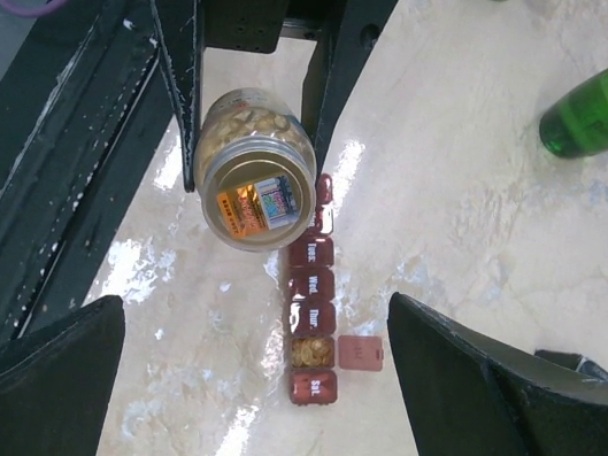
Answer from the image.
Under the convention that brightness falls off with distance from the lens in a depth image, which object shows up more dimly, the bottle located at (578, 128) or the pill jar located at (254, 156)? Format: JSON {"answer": "the bottle"}
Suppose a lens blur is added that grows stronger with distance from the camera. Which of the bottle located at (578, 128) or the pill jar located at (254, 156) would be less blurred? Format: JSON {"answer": "the pill jar"}
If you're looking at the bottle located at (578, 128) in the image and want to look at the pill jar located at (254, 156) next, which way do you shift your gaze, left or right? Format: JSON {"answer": "left"}
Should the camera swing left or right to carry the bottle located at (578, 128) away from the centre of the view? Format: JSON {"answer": "left"}
